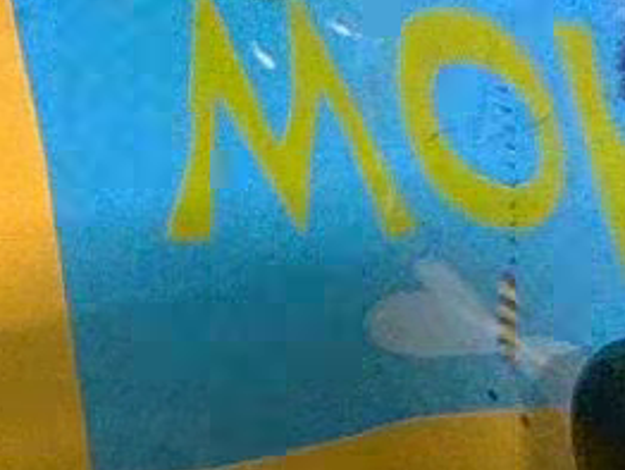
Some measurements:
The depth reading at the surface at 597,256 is 129 millimetres.
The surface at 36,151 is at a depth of 87 millimetres.
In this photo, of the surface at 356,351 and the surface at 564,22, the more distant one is the surface at 564,22.
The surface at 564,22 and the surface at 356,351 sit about 64 millimetres from each other.
